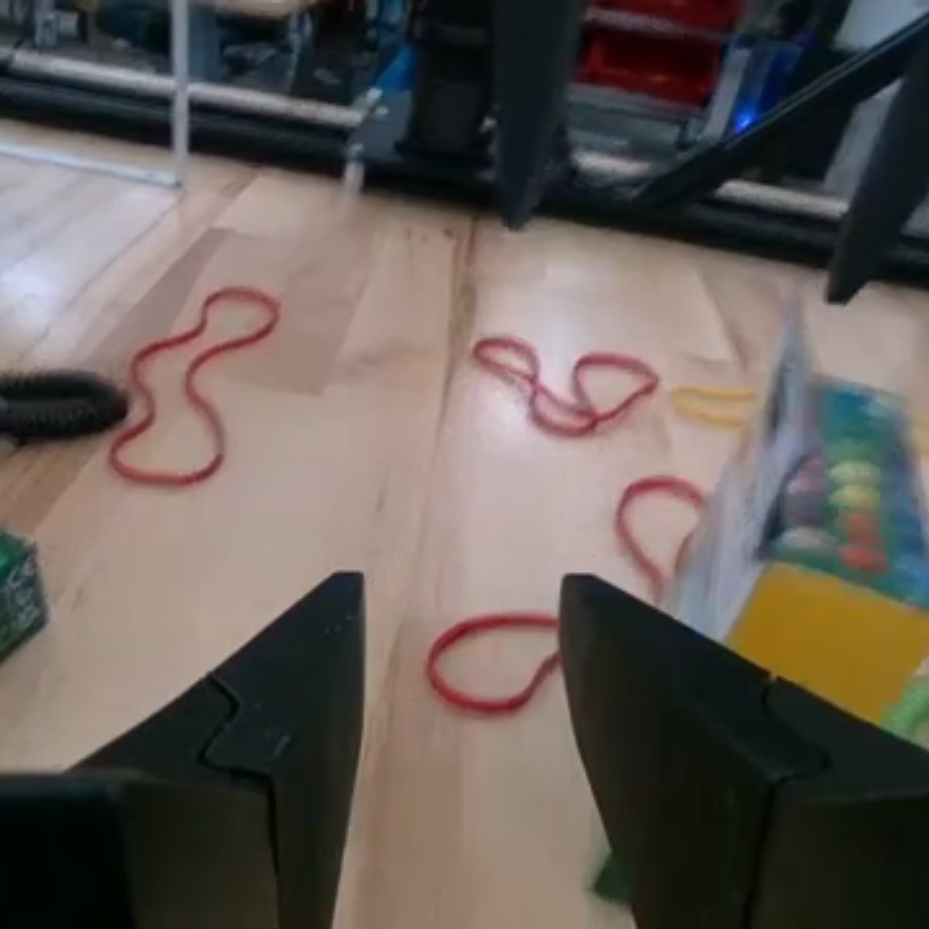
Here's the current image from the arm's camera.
Prompt: Project the fingertip-to-yellow-and-green crayon box near <811, 589> vector onto the approach axis: how long is it? Report lengths in inches. Digits only.
Response: 0.4

Prompt: Which direction, left or right, aligns the end effector with the yellow-and-green crayon box near <811, 589>?
Response: right

